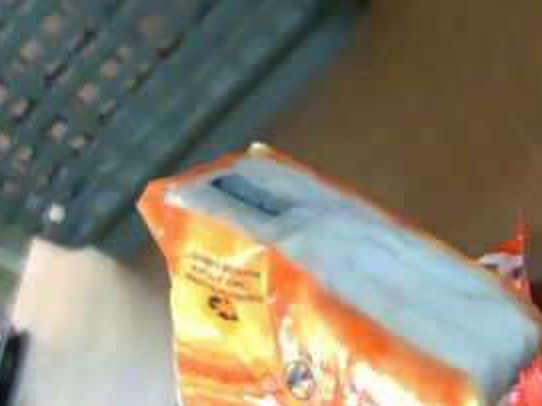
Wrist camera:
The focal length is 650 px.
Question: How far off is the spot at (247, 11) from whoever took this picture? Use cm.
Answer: Approx. 49.6 centimeters.

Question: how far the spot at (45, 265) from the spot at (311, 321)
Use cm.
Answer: Approx. 77.1 centimeters.

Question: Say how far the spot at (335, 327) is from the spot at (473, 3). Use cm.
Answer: Approx. 38.7 centimeters.

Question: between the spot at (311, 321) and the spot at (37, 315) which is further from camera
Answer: The spot at (37, 315).

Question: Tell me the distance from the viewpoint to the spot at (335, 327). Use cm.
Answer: Approx. 7.5 centimeters.

